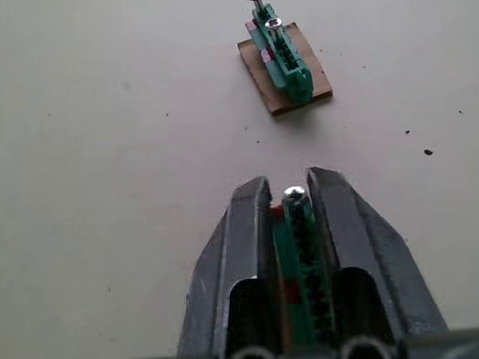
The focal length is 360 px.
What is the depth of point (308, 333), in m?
0.082
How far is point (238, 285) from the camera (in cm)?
6.4
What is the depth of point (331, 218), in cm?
7.5
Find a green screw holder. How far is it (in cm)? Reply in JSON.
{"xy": [288, 70], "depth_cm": 13.2}
